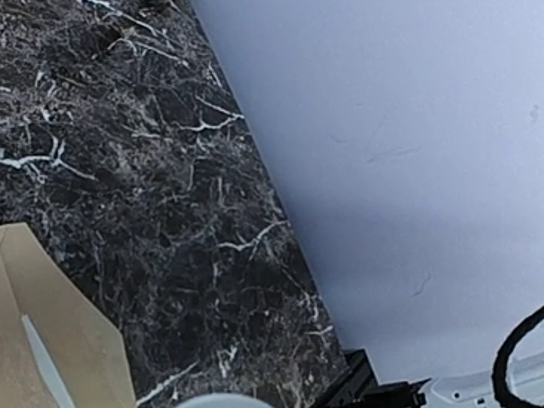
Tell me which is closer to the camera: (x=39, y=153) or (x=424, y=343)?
(x=39, y=153)

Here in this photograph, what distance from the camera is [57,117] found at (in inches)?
17.14

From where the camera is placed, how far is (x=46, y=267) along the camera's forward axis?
0.356 m

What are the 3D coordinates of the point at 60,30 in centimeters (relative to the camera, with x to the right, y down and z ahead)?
(-22.2, -18.7, 48.8)

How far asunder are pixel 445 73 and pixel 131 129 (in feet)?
1.522

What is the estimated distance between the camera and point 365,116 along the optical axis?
2.538ft

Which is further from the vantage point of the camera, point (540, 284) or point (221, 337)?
point (540, 284)

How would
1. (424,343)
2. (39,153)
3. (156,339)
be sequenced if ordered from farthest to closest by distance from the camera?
(424,343) > (156,339) > (39,153)

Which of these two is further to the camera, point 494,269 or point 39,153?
point 494,269

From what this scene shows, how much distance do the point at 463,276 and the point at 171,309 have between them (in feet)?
1.504

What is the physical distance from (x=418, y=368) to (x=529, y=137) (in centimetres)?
38.8

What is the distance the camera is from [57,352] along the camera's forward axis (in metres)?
0.324

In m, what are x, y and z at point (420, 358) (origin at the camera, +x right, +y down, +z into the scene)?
(0.236, 0.239, 0.754)

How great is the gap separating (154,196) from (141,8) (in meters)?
0.307

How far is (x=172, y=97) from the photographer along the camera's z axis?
2.050ft

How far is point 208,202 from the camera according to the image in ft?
1.942

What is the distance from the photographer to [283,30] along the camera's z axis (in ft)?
2.706

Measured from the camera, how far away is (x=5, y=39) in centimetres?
41.4

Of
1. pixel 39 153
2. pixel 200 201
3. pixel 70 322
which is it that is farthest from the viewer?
pixel 200 201

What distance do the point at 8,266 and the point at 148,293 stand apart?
150 millimetres

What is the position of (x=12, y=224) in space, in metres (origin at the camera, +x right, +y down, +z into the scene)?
(-0.191, 0.015, 0.343)

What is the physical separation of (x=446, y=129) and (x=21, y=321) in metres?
0.620

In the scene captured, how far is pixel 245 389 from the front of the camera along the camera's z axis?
0.504 meters
